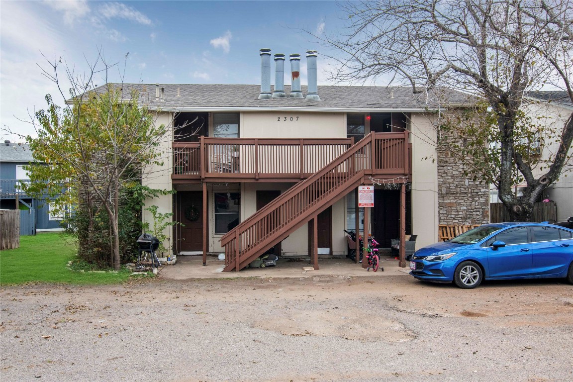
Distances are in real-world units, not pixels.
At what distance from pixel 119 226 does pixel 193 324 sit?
739cm

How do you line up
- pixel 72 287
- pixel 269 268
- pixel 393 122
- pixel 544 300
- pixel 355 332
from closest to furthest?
pixel 355 332 < pixel 544 300 < pixel 72 287 < pixel 269 268 < pixel 393 122

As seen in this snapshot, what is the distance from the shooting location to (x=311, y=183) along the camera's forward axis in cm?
1241

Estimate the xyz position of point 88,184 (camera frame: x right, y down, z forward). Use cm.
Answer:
(-589, -20, 1234)

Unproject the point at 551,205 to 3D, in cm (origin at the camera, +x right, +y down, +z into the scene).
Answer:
(1148, 63, 1792)

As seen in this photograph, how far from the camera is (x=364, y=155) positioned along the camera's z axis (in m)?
12.8

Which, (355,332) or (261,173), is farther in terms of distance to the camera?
(261,173)

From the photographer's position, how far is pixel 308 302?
8414mm

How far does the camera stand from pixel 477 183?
50.1 feet

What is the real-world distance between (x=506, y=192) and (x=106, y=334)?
10998 millimetres

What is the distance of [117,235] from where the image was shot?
1184 centimetres

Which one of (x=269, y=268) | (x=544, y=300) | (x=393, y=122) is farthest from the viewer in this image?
(x=393, y=122)

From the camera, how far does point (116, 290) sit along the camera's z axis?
9.62 meters

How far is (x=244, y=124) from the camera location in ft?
49.1

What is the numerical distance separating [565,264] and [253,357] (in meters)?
8.04

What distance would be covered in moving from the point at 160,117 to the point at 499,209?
1529 centimetres

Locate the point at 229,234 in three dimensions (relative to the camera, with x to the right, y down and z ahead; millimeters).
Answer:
(-1658, 1267, 12062)

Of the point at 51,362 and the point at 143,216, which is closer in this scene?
the point at 51,362

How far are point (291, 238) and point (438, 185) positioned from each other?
227 inches

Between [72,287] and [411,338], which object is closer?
[411,338]

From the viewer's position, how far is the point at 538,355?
5270mm

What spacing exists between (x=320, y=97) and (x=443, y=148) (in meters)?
5.16

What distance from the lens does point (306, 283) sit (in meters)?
10.6
